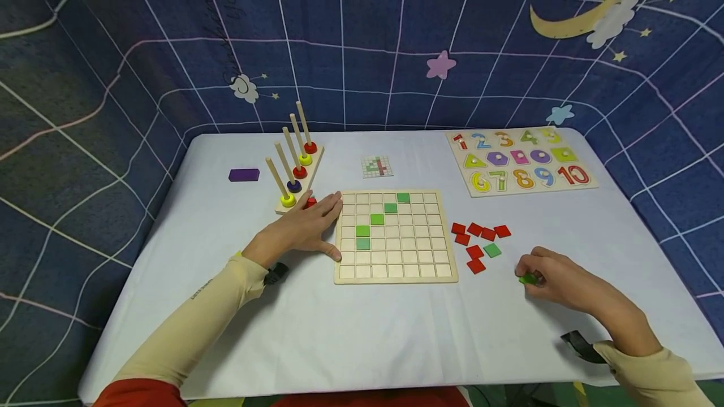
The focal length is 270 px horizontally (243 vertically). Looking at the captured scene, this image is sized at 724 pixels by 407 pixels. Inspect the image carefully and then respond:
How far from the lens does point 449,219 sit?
563 mm

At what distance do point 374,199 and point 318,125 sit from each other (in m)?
0.297

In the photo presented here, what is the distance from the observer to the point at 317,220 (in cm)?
48.3

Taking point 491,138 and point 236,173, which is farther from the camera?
point 491,138

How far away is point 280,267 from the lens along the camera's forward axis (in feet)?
1.552

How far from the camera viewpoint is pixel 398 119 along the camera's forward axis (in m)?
0.718

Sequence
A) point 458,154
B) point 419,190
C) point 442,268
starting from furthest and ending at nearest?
point 458,154
point 419,190
point 442,268

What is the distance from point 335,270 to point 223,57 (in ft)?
1.723

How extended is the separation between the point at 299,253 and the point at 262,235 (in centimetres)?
10.2

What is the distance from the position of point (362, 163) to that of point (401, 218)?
18.4 cm

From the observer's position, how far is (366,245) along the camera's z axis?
52.6 cm

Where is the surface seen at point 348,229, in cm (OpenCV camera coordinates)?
(-4.0, 5.8, 54.4)

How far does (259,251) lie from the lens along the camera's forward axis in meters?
0.406

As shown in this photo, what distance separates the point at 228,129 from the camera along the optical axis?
71.3cm

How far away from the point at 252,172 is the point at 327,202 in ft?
0.676

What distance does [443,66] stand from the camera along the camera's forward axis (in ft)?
1.891

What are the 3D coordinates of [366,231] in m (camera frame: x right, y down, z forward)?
(-0.005, 0.062, 0.541)

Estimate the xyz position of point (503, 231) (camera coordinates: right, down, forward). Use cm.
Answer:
(26.9, 6.3, 54.9)

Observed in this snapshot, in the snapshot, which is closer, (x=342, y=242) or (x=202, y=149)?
(x=342, y=242)

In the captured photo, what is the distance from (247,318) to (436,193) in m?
0.444

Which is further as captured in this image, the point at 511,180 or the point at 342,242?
the point at 511,180

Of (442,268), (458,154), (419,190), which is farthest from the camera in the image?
(458,154)

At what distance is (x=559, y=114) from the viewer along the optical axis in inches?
27.63
